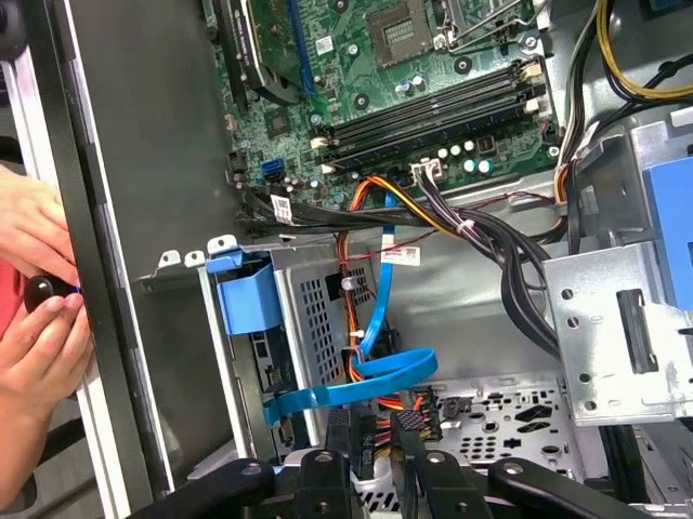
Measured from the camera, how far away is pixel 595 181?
0.671 ft

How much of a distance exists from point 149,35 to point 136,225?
0.473 feet

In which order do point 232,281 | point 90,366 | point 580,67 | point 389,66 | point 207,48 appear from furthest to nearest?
1. point 90,366
2. point 207,48
3. point 389,66
4. point 580,67
5. point 232,281

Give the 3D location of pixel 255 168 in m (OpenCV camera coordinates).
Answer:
(-0.074, -0.081, 0.360)

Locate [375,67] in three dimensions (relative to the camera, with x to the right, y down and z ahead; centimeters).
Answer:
(2.3, -14.6, 31.6)

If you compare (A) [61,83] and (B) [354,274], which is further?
(B) [354,274]

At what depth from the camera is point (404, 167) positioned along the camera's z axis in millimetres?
304

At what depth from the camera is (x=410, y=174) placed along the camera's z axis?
29.9cm

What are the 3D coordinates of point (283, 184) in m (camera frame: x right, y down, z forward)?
(-0.049, -0.065, 0.349)

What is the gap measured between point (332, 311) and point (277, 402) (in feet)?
0.333

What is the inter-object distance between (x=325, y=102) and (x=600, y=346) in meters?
0.262

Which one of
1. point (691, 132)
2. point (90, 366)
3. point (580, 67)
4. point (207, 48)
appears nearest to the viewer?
point (691, 132)

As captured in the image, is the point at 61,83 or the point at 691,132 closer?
the point at 691,132

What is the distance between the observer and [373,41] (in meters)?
0.314

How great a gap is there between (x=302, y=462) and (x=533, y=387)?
244 mm

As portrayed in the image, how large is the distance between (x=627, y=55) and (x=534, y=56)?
0.057m

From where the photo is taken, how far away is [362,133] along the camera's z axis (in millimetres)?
317

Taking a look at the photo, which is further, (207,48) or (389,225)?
(207,48)

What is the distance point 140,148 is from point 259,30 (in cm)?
10.8

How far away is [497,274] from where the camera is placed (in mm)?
313

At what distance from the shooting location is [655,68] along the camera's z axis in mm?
261

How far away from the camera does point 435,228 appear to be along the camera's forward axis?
262 millimetres

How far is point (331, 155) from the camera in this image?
0.318 metres
